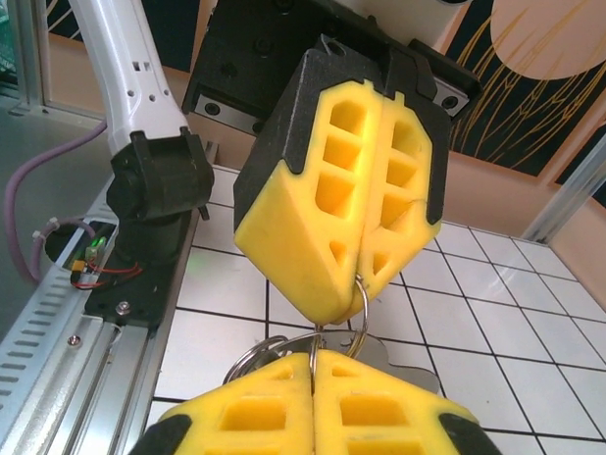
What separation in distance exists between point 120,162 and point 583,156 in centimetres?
84.2

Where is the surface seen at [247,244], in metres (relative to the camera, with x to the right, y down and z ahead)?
(-0.015, 0.005, 0.108)

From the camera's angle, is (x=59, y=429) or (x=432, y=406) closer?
(x=432, y=406)

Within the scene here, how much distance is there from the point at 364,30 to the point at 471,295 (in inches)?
21.42

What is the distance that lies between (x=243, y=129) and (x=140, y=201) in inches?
8.82

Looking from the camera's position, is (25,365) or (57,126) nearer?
(25,365)

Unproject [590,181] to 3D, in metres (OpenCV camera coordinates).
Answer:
(0.581, -0.092, 0.774)

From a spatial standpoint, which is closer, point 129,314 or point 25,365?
point 25,365

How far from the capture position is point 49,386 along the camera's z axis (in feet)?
1.001

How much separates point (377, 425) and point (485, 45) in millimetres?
712

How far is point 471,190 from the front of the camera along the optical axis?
79.4cm

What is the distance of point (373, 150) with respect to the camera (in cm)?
10.4

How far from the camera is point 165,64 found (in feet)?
1.971

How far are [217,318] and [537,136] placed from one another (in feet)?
2.250

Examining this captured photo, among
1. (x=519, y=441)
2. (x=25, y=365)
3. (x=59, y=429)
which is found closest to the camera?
(x=59, y=429)

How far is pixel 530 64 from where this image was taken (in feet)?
2.142

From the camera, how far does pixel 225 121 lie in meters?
0.154

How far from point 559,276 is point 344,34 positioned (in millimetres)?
774

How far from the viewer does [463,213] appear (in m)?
0.823

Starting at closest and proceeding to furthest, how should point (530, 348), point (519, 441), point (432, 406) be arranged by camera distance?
point (432, 406), point (519, 441), point (530, 348)

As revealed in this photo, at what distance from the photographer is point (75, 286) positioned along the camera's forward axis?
376 millimetres

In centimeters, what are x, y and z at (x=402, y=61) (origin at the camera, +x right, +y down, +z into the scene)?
(3.1, -5.1, 12.0)

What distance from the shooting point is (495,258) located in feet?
2.278
